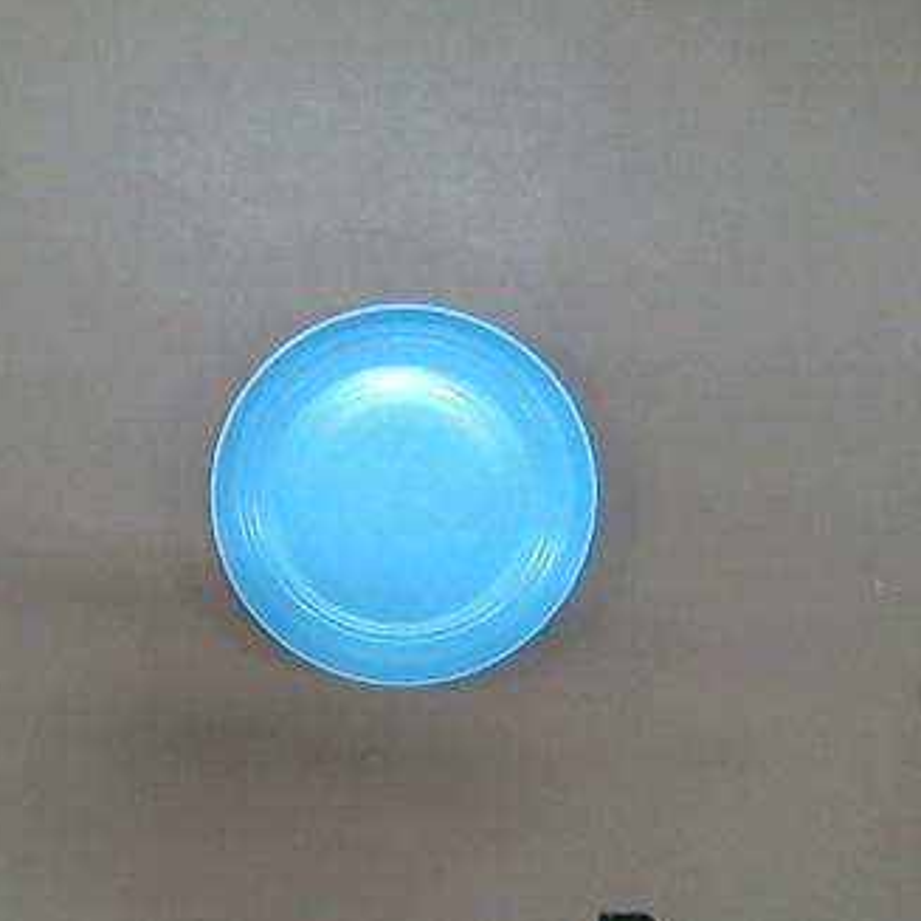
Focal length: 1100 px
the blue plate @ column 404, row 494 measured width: 19.9 cm.
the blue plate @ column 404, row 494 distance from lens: 57.7 cm.
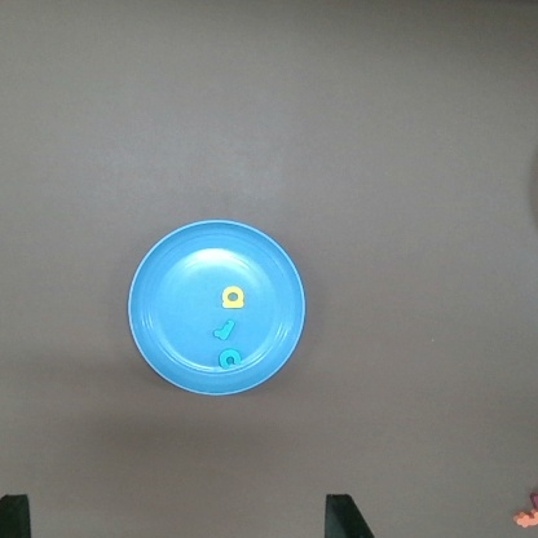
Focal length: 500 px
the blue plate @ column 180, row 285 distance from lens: 57.4 cm.
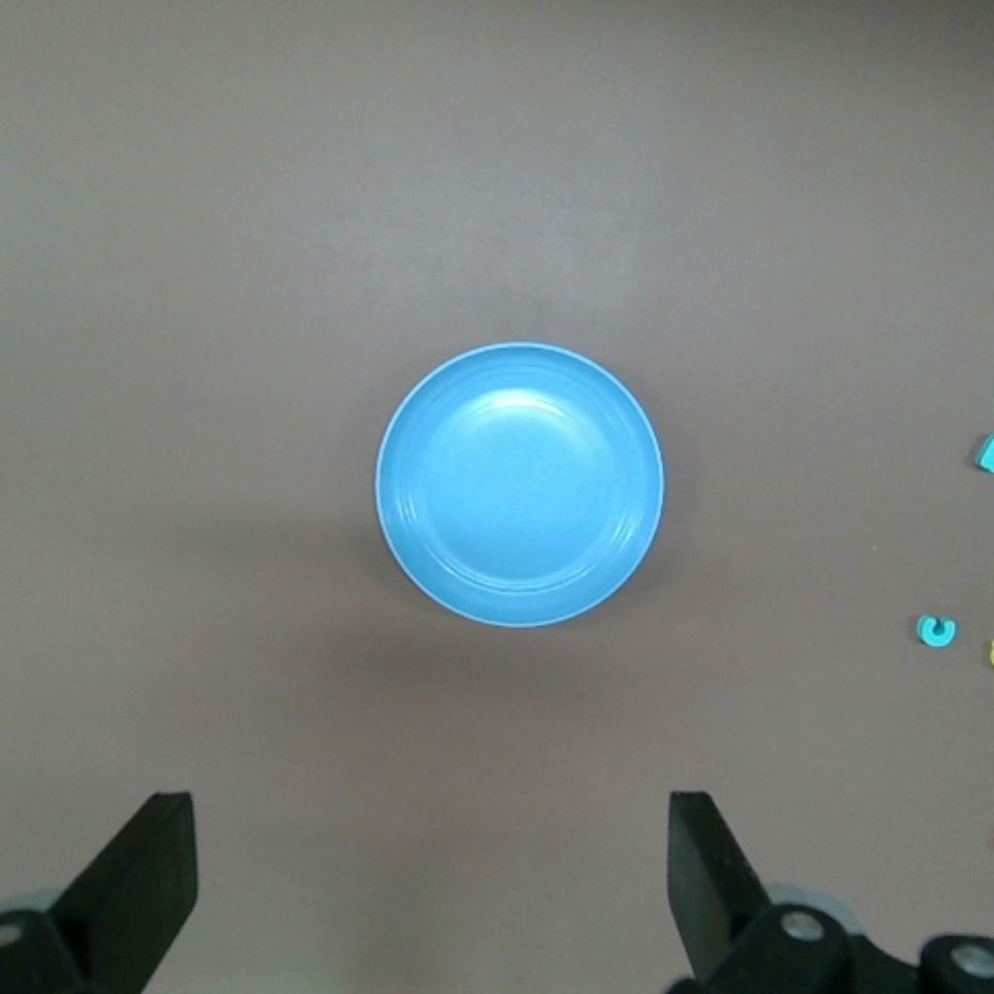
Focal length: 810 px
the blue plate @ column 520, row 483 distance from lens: 56.9 cm.
